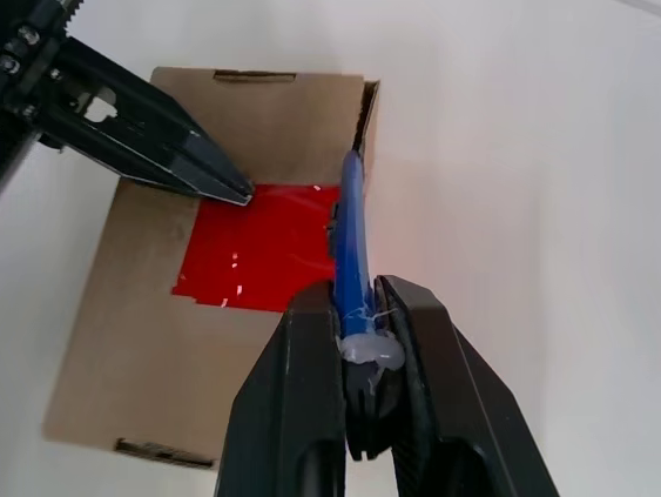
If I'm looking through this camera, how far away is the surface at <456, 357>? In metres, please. 0.067 metres
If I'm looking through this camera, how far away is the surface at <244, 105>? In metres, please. 0.168 metres
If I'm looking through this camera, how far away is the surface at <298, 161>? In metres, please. 0.156 metres
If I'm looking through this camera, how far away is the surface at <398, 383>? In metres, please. 0.068 metres
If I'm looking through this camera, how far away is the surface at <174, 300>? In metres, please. 0.145 metres
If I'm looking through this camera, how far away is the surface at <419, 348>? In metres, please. 0.068 metres
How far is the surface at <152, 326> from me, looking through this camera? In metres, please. 0.143 metres
